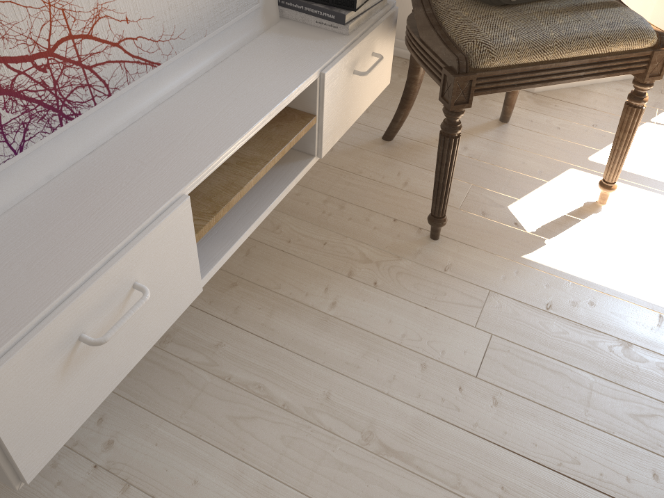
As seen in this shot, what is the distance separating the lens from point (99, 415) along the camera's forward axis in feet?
3.55

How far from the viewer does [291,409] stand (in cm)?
110

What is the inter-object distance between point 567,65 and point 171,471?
1.05 metres

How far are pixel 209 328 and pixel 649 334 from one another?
34.6 inches

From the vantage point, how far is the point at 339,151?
1659 millimetres

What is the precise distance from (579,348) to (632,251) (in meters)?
0.35

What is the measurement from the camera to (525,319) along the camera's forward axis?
4.15ft

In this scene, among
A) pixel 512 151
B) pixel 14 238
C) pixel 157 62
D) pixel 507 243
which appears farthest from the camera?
pixel 512 151

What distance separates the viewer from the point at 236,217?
108 centimetres

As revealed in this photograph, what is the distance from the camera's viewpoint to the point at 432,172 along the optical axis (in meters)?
1.61

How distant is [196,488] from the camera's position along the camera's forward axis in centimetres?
100

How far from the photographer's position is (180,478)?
1010 millimetres

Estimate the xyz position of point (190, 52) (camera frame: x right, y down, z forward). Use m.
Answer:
(-0.24, -0.33, 1.02)

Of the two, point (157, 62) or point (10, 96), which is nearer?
point (10, 96)

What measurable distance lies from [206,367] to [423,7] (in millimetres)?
839

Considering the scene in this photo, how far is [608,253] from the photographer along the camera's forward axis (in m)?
1.41

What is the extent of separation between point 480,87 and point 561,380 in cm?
57

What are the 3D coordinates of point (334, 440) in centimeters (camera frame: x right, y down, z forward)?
(0, 32, 106)

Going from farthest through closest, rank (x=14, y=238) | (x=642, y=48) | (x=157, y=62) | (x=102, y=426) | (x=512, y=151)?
(x=512, y=151), (x=642, y=48), (x=102, y=426), (x=157, y=62), (x=14, y=238)

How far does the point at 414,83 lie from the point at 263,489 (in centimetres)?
101

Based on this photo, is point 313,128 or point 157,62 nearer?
point 157,62

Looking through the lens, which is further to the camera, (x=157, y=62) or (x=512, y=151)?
(x=512, y=151)

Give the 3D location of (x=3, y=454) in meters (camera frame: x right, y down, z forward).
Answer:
(-0.36, 0.22, 0.70)
